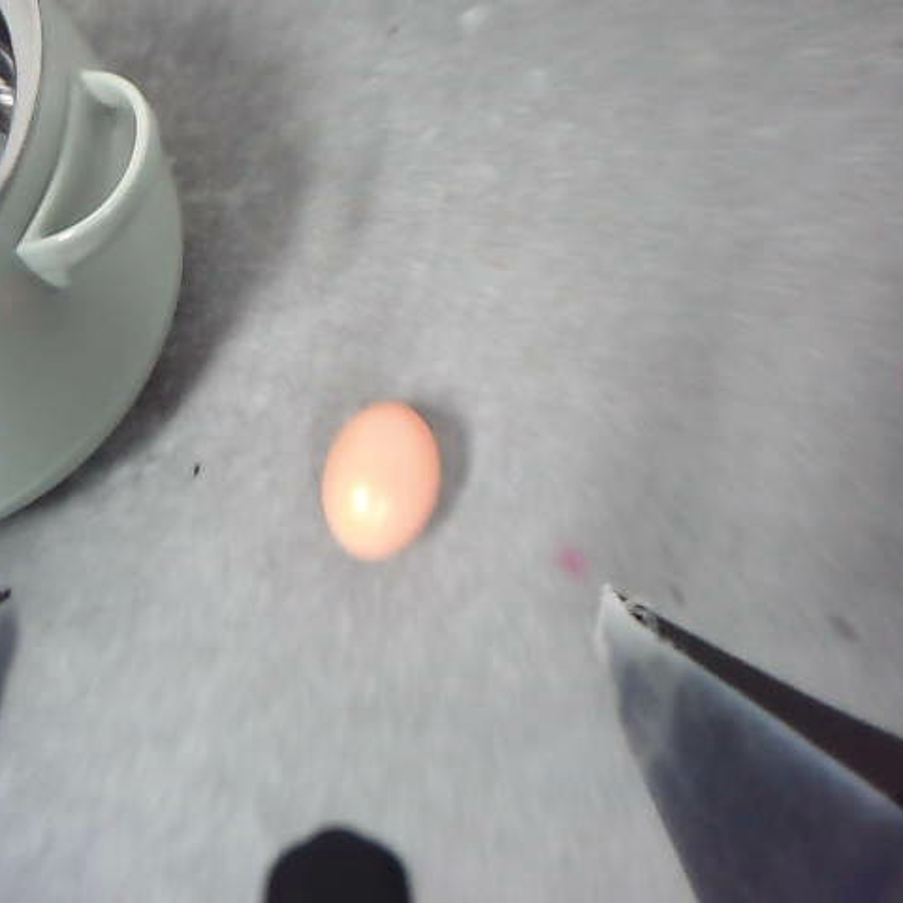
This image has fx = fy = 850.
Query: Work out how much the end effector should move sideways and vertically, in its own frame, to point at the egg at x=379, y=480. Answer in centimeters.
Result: Right 1.8 cm, down 4.8 cm
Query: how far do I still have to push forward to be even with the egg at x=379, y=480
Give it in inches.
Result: 6.9 in
